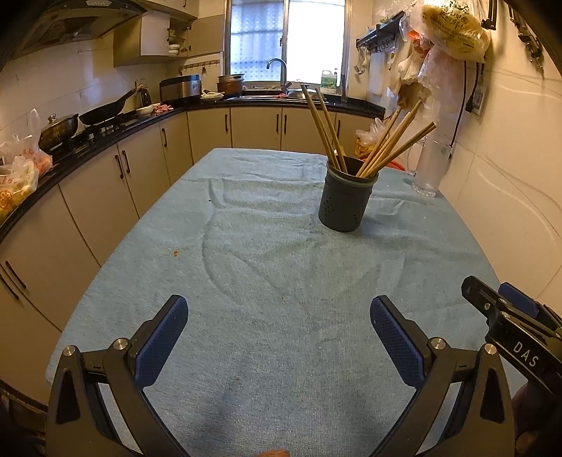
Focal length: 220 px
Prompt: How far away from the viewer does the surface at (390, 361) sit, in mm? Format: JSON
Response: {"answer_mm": 176}

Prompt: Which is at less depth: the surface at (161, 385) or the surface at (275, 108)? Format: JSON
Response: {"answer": "surface at (161, 385)"}

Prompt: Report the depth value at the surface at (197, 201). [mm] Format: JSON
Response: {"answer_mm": 385}

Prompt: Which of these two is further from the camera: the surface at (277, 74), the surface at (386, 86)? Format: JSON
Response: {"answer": "surface at (277, 74)"}

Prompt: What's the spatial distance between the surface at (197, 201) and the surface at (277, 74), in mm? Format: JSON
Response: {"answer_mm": 1876}

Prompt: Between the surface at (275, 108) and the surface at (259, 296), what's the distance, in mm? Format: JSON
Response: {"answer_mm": 1388}

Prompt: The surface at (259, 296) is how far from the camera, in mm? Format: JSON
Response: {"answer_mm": 241}

